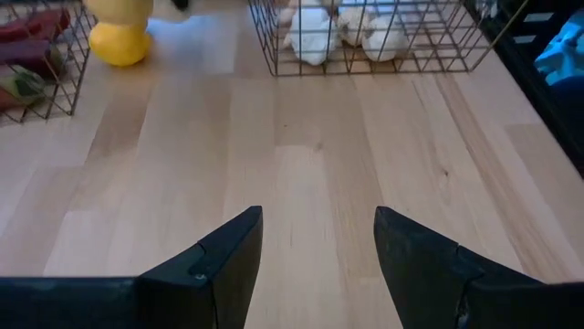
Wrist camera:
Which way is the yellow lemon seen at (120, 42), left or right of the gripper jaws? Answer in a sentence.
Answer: The side of the gripper that the yellow lemon seen at (120, 42) is on is the left.
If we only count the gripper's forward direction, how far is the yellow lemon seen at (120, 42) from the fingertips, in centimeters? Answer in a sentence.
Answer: The approach depth from the fingertips to the yellow lemon seen at (120, 42) is about 26.5cm.
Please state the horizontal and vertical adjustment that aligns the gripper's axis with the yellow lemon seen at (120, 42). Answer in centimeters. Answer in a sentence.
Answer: The alignment correction needed for the yellow lemon seen at (120, 42) in the gripper frame is 20.9cm to the left and 7.5cm up.
